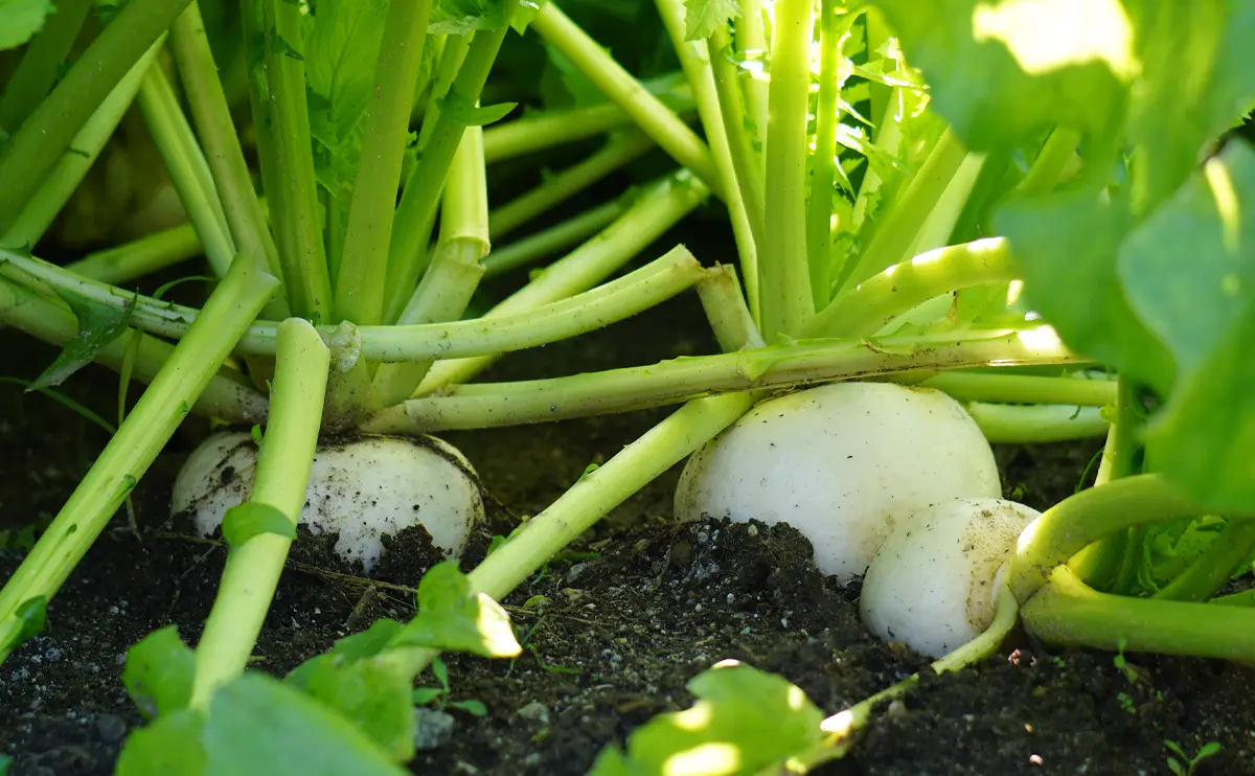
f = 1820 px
Input: What is the range offset of the turnip partially buried in soil @ <346, 489> behind the green leaf @ <458, 617>? Measure in mm. Digits only.
Output: 117
Input: Can you tell how far the thin stem @ <699, 378> is from the camera? Measure in mm. Digits only.
Output: 448
Input: Give the depth of the white root vegetable @ <841, 466> relative to the camera. Measure in mm. Digits only.
Output: 454
Input: What distance separates pixel <319, 55> from the camera? Measure in mm. Digits only.
Output: 455
Input: Distance of pixel <889, 236> from camera < 700 mm?
Output: Yes.
